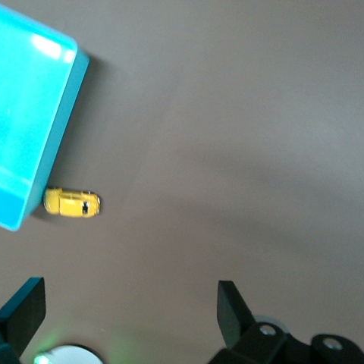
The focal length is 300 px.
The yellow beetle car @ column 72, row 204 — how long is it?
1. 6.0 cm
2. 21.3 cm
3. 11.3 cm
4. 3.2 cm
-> 3
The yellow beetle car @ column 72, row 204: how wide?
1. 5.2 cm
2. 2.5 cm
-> 1
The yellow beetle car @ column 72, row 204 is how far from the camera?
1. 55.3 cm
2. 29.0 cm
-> 1
